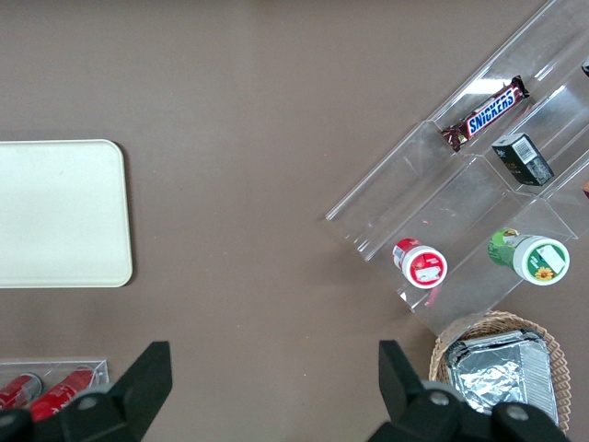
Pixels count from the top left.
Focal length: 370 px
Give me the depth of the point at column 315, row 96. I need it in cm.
58.9
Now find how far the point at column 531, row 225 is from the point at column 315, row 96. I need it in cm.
38.9
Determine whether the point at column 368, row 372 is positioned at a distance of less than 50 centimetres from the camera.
no
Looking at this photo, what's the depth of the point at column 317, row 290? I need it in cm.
63.5
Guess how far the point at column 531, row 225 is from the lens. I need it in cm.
55.9
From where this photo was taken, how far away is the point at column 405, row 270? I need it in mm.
431
